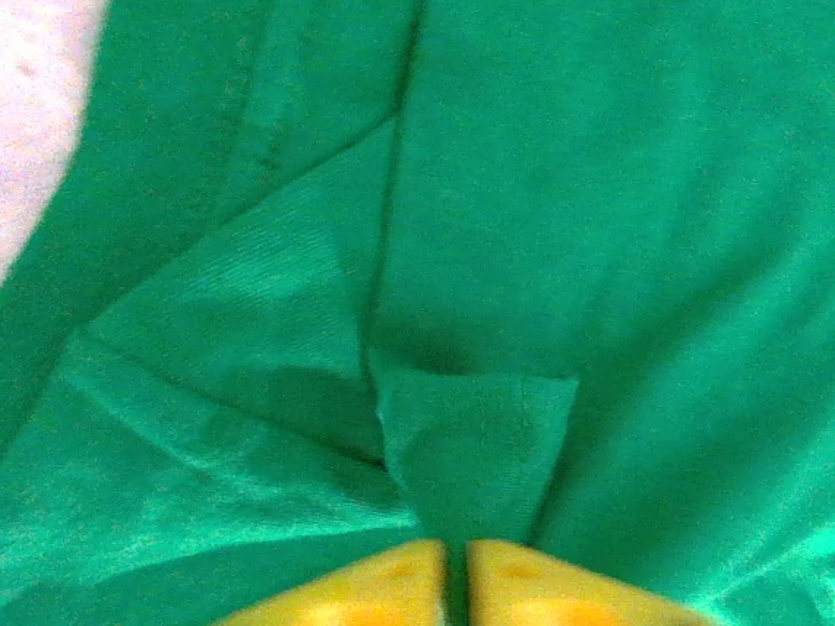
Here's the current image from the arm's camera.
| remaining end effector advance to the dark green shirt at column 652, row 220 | 0.053 m. |
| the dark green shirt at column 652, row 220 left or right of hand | Right. |
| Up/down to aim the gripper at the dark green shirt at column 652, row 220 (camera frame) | Up. |
